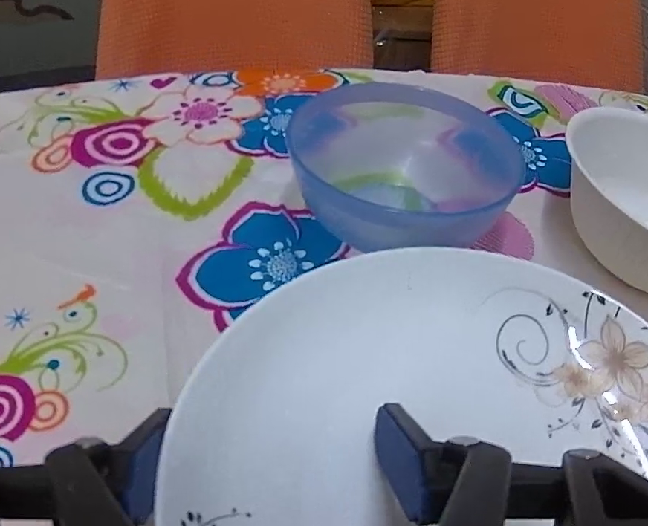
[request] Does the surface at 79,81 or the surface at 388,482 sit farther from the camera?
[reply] The surface at 79,81
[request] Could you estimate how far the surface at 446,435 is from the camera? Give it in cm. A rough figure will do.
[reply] Approximately 16 cm
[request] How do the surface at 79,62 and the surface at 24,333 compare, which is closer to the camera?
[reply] The surface at 24,333
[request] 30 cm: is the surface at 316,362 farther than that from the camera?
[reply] No
